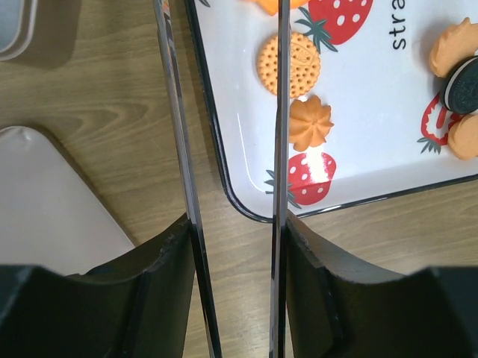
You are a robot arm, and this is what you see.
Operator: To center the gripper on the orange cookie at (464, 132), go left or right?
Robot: right
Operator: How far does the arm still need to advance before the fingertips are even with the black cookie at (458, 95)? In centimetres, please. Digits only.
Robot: 12.0
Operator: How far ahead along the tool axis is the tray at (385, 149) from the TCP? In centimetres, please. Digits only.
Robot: 10.5
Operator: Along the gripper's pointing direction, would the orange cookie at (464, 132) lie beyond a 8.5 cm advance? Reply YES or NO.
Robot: YES
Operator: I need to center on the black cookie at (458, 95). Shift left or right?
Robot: right
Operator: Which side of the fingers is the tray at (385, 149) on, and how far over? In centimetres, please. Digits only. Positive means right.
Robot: 13.1
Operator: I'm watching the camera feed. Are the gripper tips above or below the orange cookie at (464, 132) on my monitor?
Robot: below
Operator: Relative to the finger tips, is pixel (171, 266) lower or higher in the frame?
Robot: lower
